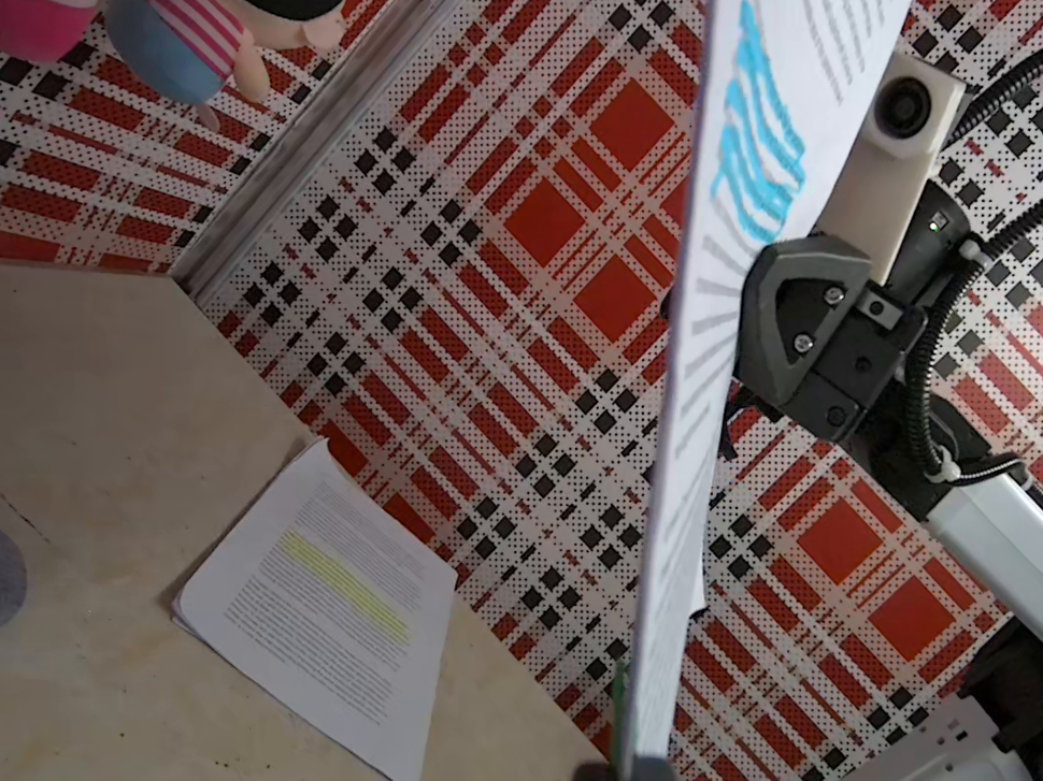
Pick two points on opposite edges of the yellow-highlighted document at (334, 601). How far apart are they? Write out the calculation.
Real span ≈ 21.4 cm
Edges: (239, 521), (435, 686)
Span in pixels = √((435 − 239)² + (686 − 521)²) = 256 px
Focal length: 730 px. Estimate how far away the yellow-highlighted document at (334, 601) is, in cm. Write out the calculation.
Distance = focal length × real span / span in pixels = 730 × 21.4 / 256 = 61.0 cm
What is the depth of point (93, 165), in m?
0.668
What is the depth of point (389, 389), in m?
0.872
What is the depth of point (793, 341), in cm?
29.1
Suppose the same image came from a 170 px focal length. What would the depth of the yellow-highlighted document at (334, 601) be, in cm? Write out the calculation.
Distance = focal length × real span / span in pixels = 170 × 21.4 / 256 = 14.2 cm
